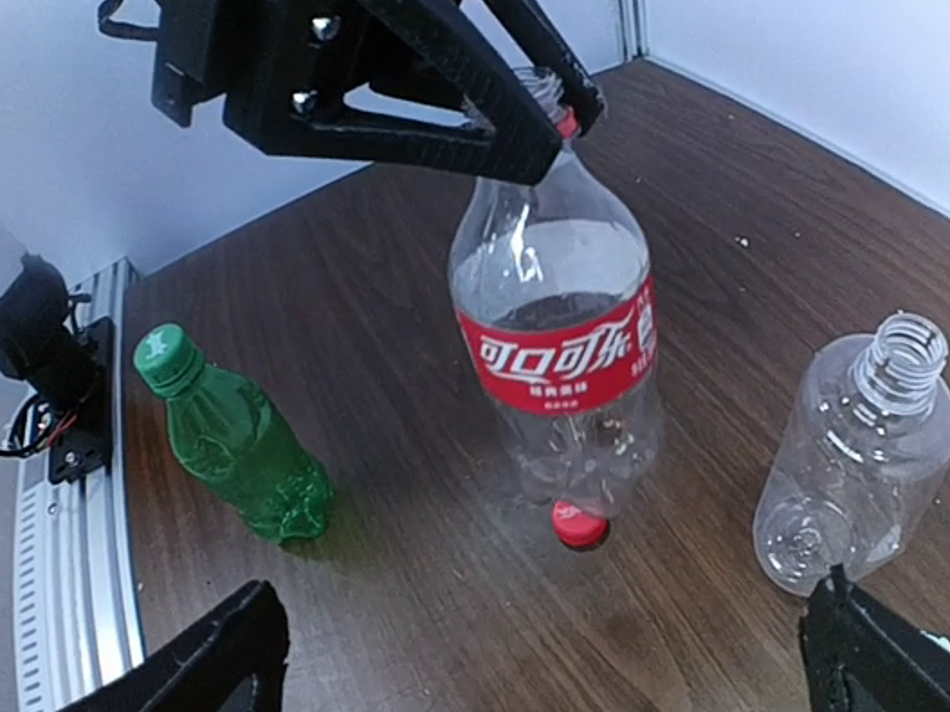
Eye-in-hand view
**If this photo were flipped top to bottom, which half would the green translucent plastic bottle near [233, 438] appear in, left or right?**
left

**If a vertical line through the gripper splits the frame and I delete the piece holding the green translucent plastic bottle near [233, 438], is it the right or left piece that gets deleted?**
left

